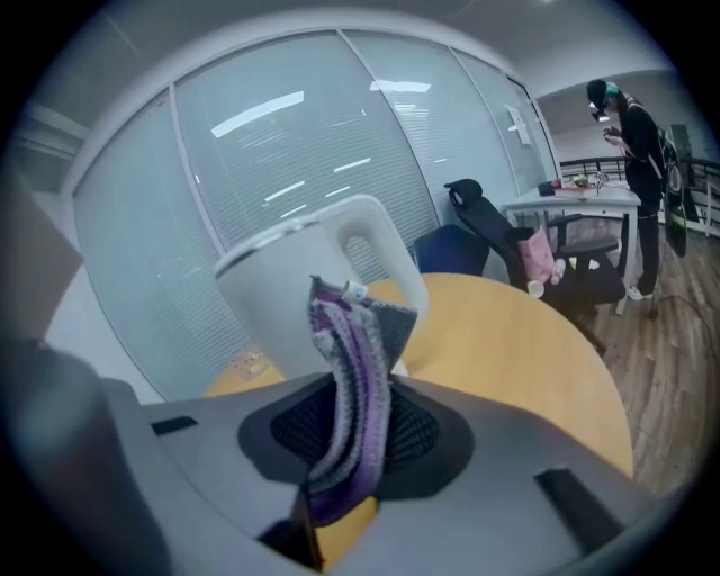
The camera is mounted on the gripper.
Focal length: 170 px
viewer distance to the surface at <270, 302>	4.8 in.
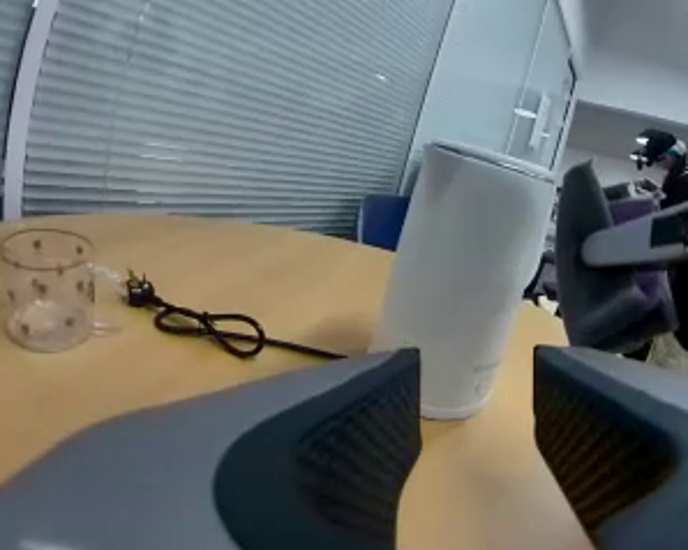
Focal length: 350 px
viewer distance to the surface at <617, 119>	120.9 in.
